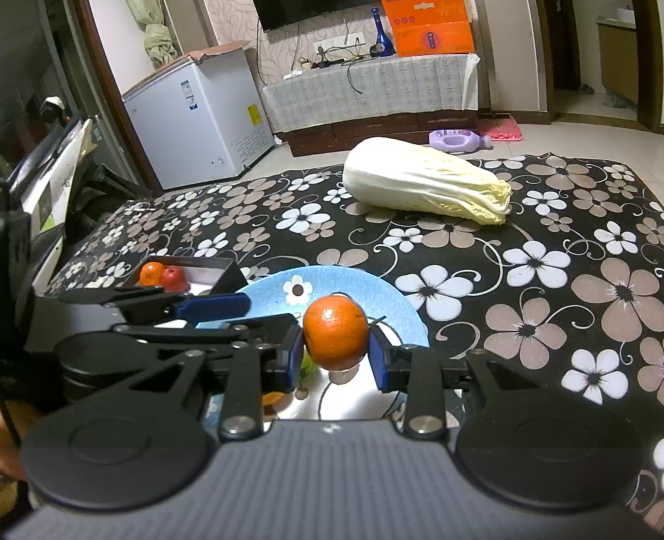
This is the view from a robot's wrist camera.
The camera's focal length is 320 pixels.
In camera coordinates, the spot at pixel (336, 196) has a depth of 1.5 feet.
Seen from the camera, the spot at pixel (369, 63) lies at a depth of 4.6 feet.
The photo places the spot at pixel (283, 156) at a depth of 6.8 feet.
The camera depth at the spot at pixel (469, 62) is 3.9 feet.
